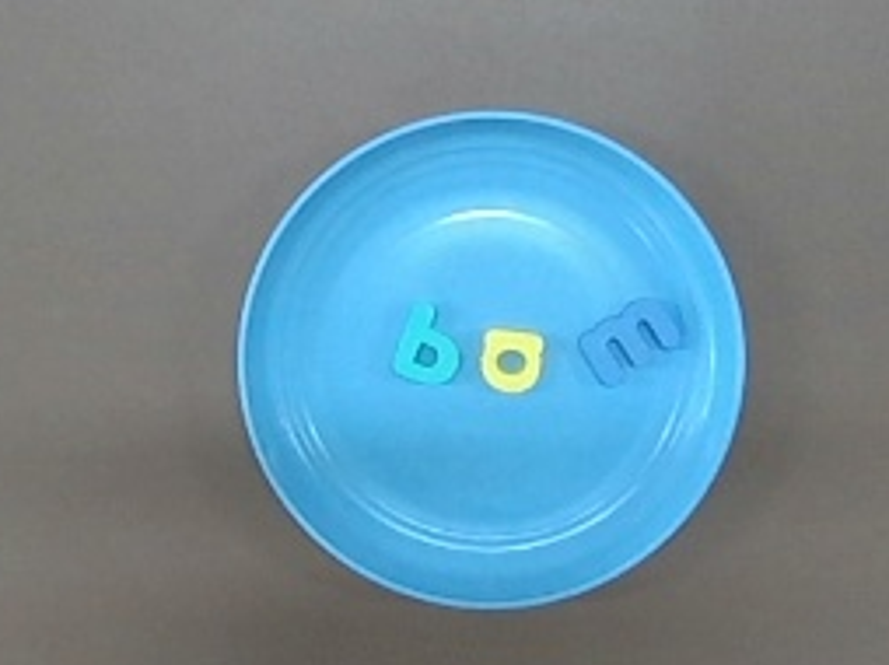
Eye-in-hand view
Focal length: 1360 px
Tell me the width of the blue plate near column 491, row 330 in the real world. I'd put it at 19.6cm.
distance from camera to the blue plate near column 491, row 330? Estimated at 54.3cm.
